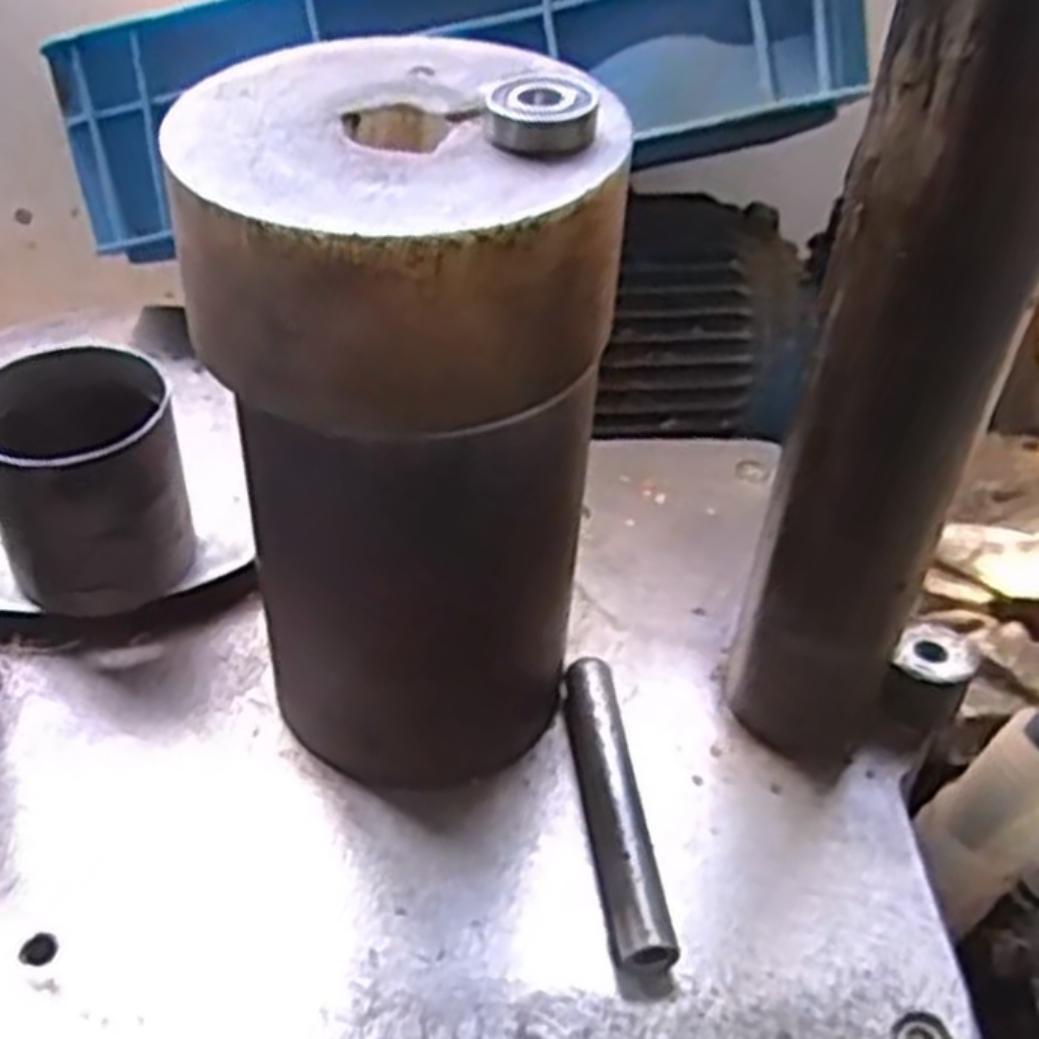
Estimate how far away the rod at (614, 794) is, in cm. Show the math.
Edge pixels: (574, 661), (651, 973)
Physical size: about 13.1 cm
Size in the image = sqrt((651 - 574)^2 + (973 - 661)^2) = 321 px
Focal length: about 1190 px
Distance = focal length * physical size / size in the image = 1190 * 13.1 / 321 = 48.6 cm
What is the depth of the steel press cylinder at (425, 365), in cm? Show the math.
Edge pixels: (392, 37), (392, 787)
Physical size: about 29.0 cm
Size in the image = 787 - 37 = 750 px
Distance = focal length * physical size / size in the image = 1190 * 29.0 / 750 = 46.0 cm
